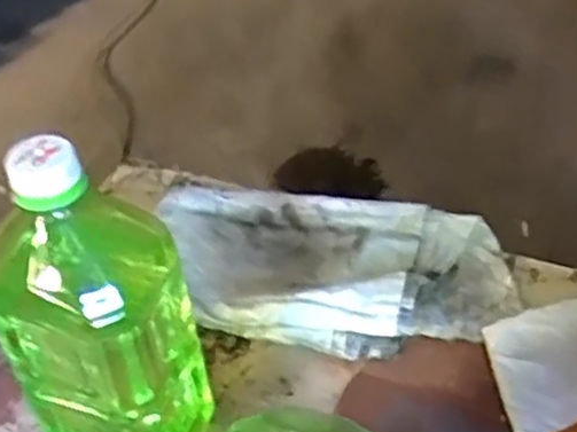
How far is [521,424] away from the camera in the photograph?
47.6cm

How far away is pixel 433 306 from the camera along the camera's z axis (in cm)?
55.0

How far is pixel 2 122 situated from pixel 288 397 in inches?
70.46

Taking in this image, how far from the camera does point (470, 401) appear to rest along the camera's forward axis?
49.8 cm

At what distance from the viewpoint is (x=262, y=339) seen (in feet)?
1.783

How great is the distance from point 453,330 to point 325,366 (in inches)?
3.59

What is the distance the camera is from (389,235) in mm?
596

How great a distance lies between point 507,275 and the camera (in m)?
0.575

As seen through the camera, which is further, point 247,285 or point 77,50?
point 77,50

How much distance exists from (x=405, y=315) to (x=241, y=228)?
0.470 ft

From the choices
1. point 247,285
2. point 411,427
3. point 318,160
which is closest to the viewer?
point 411,427

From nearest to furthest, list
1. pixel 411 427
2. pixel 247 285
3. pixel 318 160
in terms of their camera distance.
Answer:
1. pixel 411 427
2. pixel 247 285
3. pixel 318 160

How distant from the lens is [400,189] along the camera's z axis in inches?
87.60

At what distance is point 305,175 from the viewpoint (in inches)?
72.59

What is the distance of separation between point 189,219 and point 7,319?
0.227 m

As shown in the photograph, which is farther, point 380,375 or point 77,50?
point 77,50

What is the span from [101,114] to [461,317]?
164.0 cm

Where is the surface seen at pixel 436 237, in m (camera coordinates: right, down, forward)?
(0.111, 0.016, 0.595)

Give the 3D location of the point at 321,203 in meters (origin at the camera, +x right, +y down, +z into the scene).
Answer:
(0.026, -0.010, 0.617)

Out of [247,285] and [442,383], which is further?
[247,285]

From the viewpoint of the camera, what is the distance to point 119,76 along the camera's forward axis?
2.355m

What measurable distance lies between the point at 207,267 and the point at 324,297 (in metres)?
0.090

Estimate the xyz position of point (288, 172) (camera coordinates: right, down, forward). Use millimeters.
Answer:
(0, -100, 1818)
